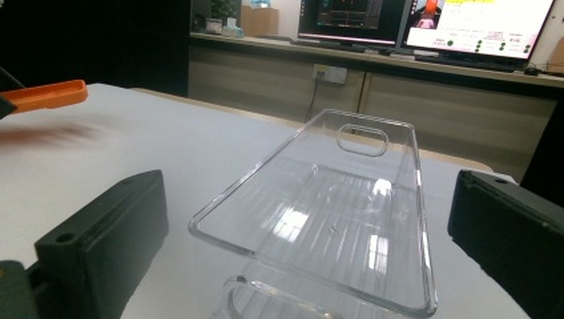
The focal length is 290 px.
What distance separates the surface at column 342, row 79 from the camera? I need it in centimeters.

148.0

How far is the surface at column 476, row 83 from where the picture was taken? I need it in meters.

0.993

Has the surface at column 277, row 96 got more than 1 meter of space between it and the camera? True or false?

True.

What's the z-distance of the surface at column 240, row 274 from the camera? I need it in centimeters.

12.1

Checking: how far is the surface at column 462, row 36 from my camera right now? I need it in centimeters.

150.2

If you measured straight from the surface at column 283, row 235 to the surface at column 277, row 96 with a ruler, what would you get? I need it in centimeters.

144.9

